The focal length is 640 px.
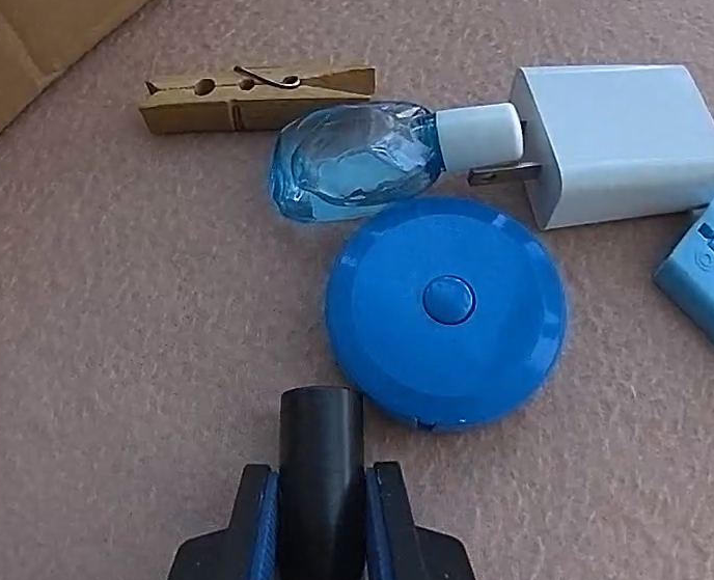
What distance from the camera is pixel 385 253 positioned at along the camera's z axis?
13.1 cm

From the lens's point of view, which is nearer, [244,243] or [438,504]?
[438,504]

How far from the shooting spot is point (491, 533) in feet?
0.398

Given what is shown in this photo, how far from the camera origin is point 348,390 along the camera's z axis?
12.1 centimetres

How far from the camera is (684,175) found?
0.130 m

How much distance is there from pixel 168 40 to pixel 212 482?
12.6 cm

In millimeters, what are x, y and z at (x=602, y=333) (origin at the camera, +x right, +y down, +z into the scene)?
(55, 9, 137)

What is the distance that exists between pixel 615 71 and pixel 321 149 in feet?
0.240

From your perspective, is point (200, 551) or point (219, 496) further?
point (219, 496)

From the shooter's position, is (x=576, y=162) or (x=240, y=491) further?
(x=576, y=162)

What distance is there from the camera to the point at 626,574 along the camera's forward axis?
0.116 metres

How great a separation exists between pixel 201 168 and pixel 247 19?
5.4cm

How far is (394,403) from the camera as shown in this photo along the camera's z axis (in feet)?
0.396

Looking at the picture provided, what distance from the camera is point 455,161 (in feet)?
0.436

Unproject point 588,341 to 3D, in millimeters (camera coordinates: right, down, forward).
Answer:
(52, 11, 136)

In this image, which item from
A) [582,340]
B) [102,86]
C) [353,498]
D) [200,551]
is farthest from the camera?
[102,86]

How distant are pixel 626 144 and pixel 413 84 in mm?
60

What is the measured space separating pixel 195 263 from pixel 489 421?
0.246ft

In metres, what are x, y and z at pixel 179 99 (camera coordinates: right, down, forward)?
(-0.044, -0.048, 0.150)

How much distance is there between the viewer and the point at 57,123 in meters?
0.164

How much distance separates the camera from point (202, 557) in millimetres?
89

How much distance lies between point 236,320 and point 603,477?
0.285 ft

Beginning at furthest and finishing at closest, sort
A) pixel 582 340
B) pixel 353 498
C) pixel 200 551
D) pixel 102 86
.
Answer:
pixel 102 86
pixel 582 340
pixel 353 498
pixel 200 551
